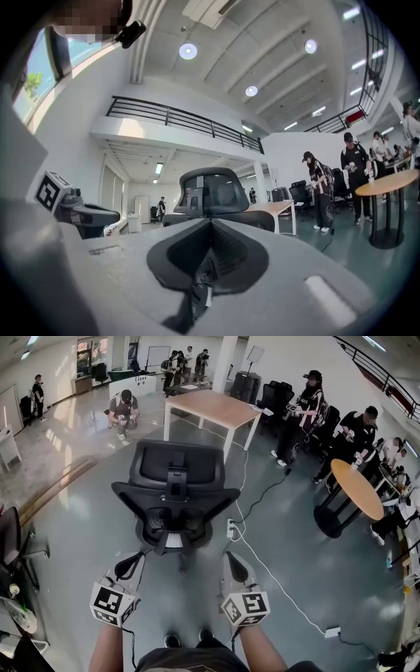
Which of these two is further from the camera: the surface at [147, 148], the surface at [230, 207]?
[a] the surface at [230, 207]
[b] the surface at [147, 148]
b

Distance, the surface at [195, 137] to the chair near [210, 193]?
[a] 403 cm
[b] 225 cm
b

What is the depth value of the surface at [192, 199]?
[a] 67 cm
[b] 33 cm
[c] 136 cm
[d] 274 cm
b

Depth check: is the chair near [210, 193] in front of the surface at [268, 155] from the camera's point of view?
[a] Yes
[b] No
a

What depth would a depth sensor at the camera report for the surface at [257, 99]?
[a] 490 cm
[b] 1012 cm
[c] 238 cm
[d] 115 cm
a

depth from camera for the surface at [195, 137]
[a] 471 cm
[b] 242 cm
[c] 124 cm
b

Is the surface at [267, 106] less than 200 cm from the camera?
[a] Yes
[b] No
b

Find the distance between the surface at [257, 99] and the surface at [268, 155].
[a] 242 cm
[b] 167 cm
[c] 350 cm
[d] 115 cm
c

